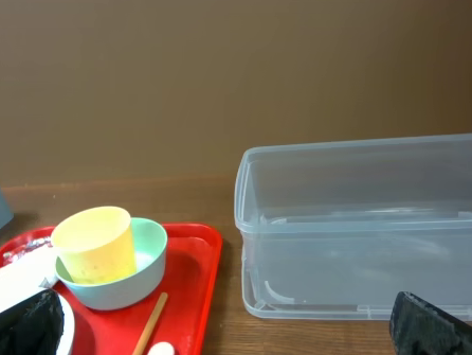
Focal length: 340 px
Which side edge of the frame is the bowl at x=106, y=296 farthest from: left or right?
a. right b. left
a.
Taking max over x of the image's centre point and the bowl at x=106, y=296, which would be picked, the centre or the object?
a. the object b. the centre
b.
If the yellow cup were pushed sideways toward the image's nearest edge, would it go left or right?
a. right b. left
b.
